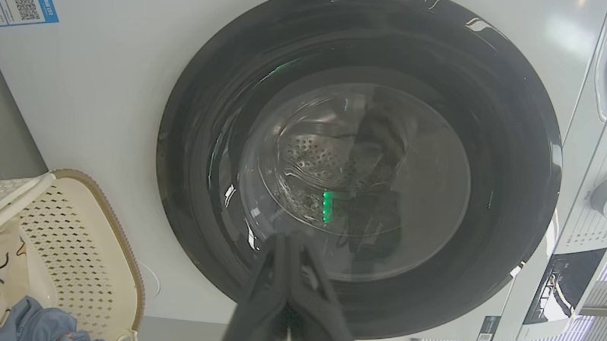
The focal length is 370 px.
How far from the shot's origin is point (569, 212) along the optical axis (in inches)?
17.93

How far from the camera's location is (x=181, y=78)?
388mm

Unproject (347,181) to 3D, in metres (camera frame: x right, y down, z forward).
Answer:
(0.062, 0.016, 0.522)

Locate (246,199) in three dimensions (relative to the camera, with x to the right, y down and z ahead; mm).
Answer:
(-77, 40, 513)

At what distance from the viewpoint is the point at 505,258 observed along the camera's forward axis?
0.452 metres

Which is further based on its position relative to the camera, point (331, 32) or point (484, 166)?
point (484, 166)

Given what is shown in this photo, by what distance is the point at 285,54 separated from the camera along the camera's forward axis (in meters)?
0.371

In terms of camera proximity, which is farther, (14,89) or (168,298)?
(168,298)

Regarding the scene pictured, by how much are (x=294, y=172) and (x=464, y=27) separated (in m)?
0.282

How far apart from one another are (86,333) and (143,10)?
0.406m

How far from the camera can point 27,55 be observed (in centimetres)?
42.1

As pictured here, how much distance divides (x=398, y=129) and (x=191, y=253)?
319 millimetres

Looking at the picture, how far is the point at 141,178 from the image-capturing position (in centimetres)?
49.9

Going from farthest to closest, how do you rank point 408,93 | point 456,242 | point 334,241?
point 334,241
point 456,242
point 408,93

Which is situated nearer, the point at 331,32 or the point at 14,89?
the point at 331,32

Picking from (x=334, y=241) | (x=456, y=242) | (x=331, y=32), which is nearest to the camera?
(x=331, y=32)

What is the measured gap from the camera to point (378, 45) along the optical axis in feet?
1.199

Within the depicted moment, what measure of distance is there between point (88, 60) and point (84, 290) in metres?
0.338

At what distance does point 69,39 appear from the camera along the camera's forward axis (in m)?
0.405

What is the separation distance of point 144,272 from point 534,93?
1.915 ft

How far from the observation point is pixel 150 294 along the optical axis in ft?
2.070

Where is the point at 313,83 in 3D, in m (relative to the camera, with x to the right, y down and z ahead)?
(0.011, -0.094, 0.414)

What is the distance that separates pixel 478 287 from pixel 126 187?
48.2 centimetres
